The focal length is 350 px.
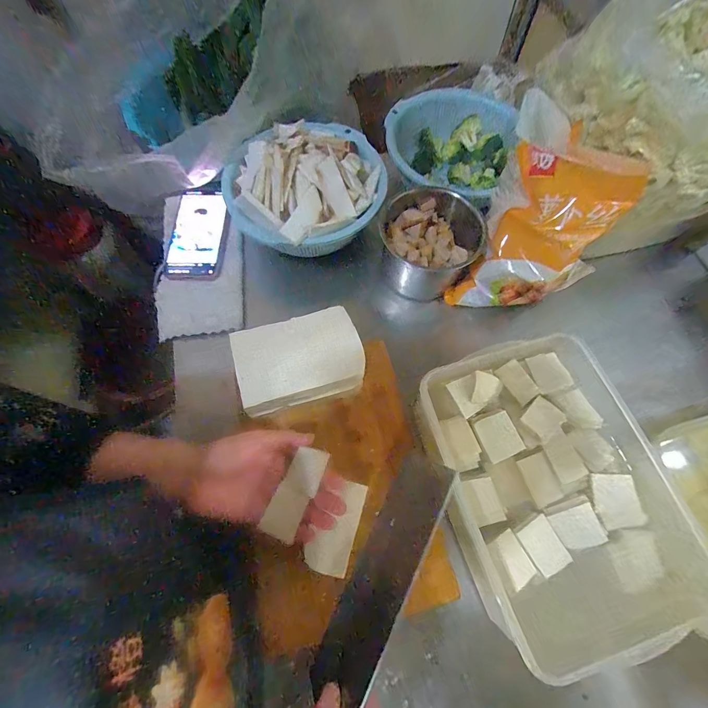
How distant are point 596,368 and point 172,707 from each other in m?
0.450

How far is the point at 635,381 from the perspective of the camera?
1.539ft

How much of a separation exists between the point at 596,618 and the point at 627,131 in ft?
1.615

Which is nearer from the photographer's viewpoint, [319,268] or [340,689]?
[340,689]

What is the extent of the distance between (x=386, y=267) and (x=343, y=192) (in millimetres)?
113

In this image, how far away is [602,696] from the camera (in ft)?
1.103

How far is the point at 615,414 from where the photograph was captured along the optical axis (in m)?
0.373

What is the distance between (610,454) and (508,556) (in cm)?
15.3

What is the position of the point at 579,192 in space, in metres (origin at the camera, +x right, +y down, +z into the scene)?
(0.230, -0.165, 0.355)

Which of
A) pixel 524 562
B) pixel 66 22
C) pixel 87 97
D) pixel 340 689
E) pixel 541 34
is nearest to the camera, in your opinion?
pixel 340 689

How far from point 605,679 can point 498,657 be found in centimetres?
10.5

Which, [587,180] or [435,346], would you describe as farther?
[435,346]

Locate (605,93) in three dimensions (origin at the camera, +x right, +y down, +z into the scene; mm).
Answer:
(276, -286, 381)

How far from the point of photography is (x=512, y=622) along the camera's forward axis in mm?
290

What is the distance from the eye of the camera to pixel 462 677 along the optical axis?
34.2 centimetres

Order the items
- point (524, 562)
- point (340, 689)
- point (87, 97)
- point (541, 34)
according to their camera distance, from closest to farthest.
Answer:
point (340, 689)
point (524, 562)
point (87, 97)
point (541, 34)

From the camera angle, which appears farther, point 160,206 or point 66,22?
point 160,206

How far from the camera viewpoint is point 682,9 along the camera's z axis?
15.39 inches

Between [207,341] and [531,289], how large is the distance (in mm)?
438

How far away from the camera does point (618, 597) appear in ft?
1.075

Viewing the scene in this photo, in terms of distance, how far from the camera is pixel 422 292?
1.614 feet

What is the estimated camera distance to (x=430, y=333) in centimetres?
52.4

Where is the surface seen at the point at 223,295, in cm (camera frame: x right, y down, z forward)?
(-18.2, -8.2, 48.7)
